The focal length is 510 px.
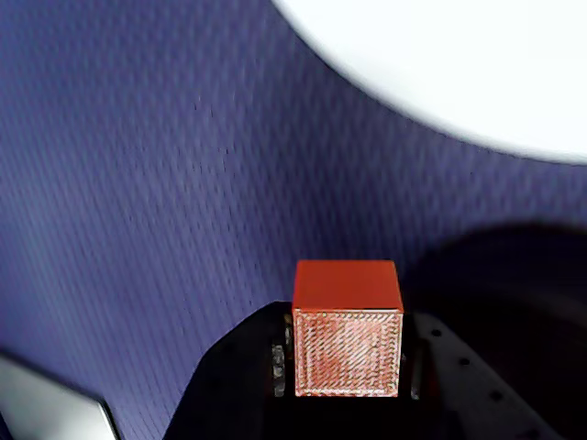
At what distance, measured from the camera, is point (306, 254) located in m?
0.199
